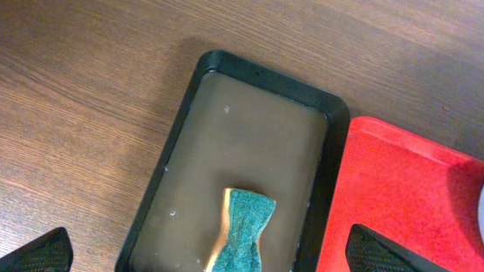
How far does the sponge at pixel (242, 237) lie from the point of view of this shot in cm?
28.9 centimeters
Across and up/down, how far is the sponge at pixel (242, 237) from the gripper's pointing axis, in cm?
right by 3.1 centimeters, down by 14.3 centimeters
